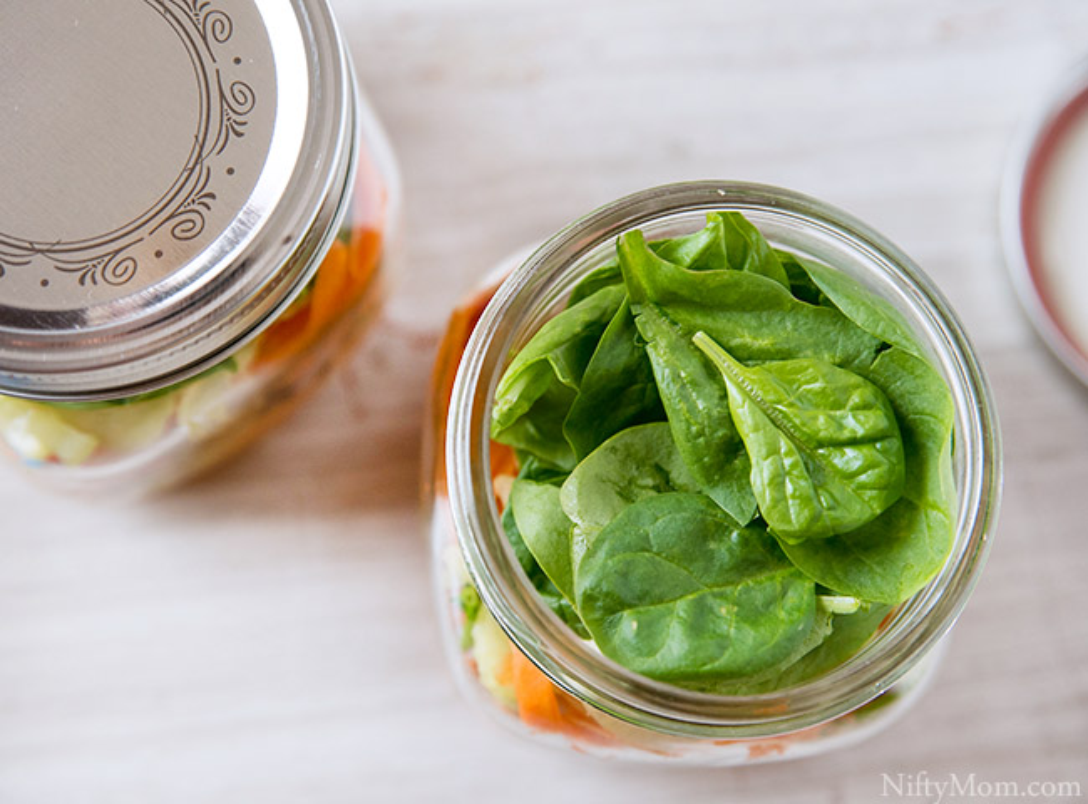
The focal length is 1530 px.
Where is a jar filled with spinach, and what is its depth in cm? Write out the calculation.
Location: (708, 479)
Edges: (543, 736), (864, 228)
Size in the image = √((864 − 543)² + (736 − 228)²) = 601 px
Real size ≈ 9.0 cm
Depth = focal length × real size ÷ size in the image = 1530 × 9.0 ÷ 601 = 22.9 cm
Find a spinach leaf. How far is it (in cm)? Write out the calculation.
Location: (740, 312)
Edges: (620, 265), (871, 355)
Size in the image = √((871 − 620)² + (355 − 265)²) = 267 px
Real size ≈ 4.0 cm
Depth = focal length × real size ÷ size in the image = 1530 × 4.0 ÷ 267 = 22.9 cm
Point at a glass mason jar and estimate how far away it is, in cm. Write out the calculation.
Location: (571, 665)
Edges: (536, 736), (857, 223)
Size in the image = √((857 − 536)² + (736 − 223)²) = 605 px
Real size ≈ 9.4 cm
Depth = focal length × real size ÷ size in the image = 1530 × 9.4 ÷ 605 = 23.8 cm
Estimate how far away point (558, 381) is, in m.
0.24
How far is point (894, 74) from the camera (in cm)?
34.3
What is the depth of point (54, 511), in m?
0.33
